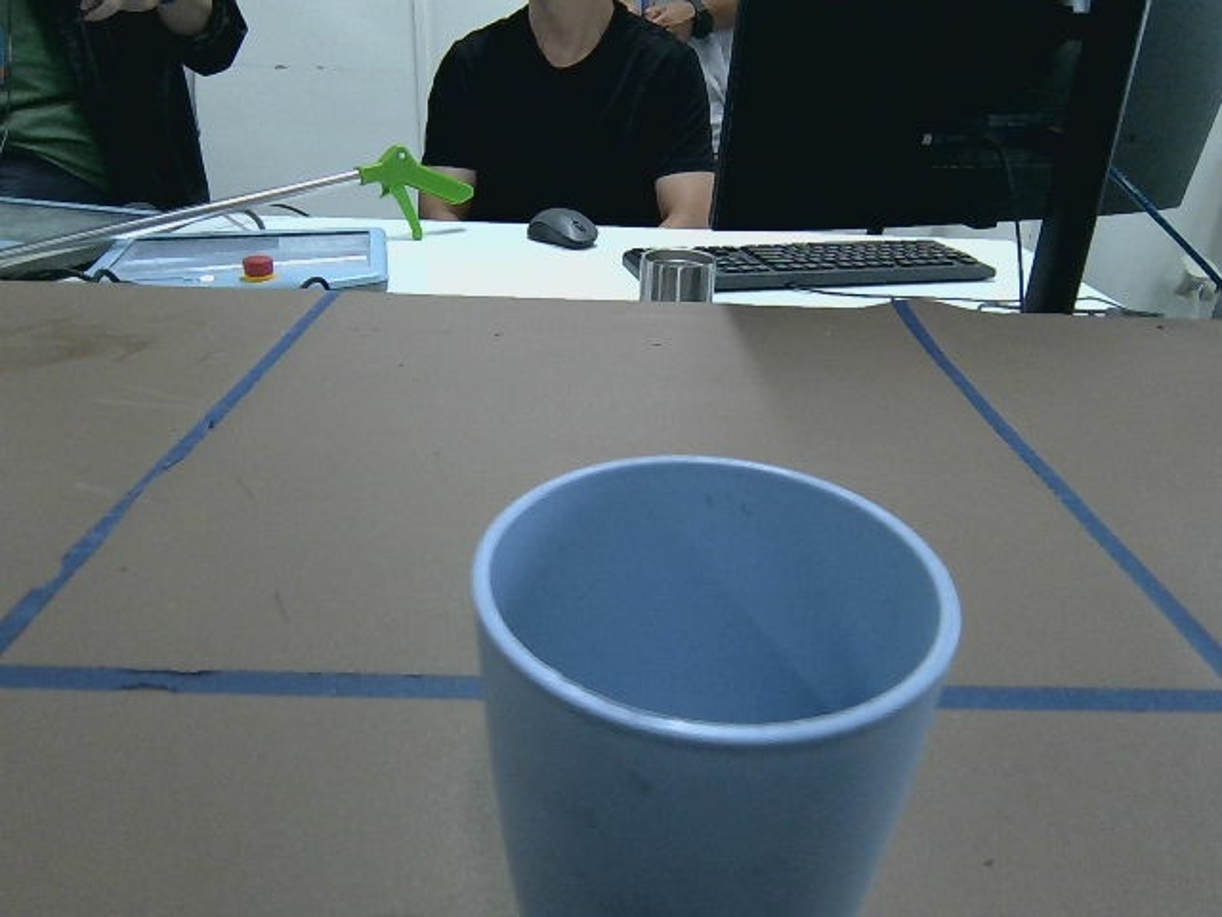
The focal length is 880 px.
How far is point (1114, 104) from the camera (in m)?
0.65
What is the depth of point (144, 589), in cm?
31.1
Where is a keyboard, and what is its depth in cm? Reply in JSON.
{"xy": [863, 262], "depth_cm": 108.0}
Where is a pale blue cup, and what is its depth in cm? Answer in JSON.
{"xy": [718, 639], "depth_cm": 19.1}
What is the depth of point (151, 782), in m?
0.23
